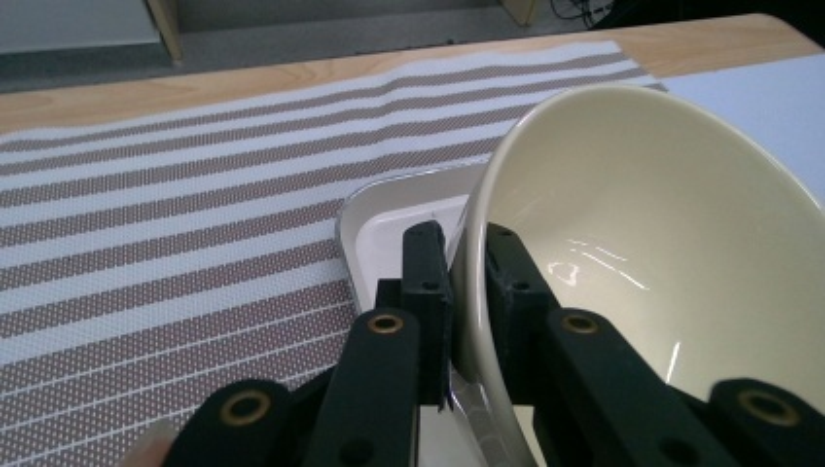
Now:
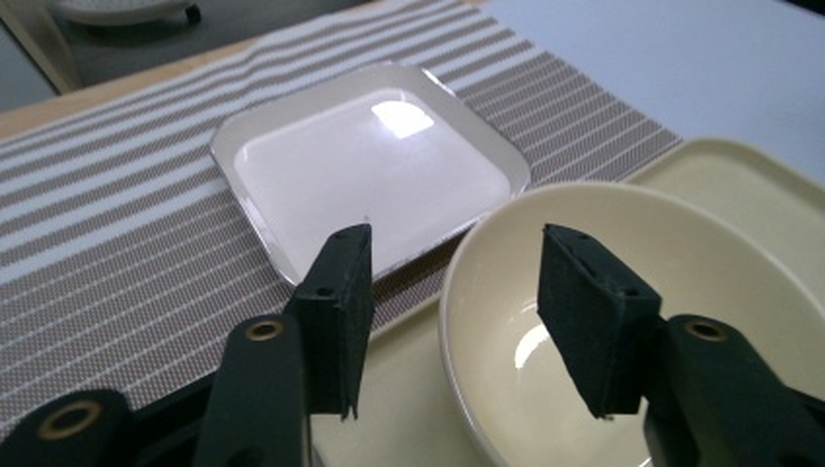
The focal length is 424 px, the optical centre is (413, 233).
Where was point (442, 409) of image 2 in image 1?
out of view
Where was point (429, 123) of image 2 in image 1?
hidden
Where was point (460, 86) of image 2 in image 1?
hidden
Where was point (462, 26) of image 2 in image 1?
hidden
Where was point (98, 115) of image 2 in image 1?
[207, 123]
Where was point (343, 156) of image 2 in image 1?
hidden
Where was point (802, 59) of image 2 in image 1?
out of view
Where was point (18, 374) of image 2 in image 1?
out of view
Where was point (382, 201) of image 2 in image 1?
hidden
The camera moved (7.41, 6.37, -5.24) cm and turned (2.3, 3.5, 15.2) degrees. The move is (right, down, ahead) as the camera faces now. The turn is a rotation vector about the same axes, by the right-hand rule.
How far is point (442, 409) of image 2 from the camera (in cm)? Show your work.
Same point in image 1: out of view, so can't triangulate
Depth by eye ~ 17.4 cm
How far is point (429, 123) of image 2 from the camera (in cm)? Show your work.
Same point in image 1: hidden, so can't triangulate
Depth by eye ~ 28.5 cm
